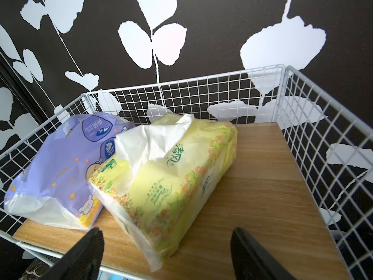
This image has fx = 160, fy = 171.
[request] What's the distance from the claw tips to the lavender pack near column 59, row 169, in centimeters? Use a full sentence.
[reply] The lavender pack near column 59, row 169 lies roughly 11 cm from the fingertips.
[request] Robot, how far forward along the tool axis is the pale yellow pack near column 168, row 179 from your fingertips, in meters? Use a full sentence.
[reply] Moving straight along its axis, the tool tip reaches the level of the pale yellow pack near column 168, row 179 after 0.03 m.
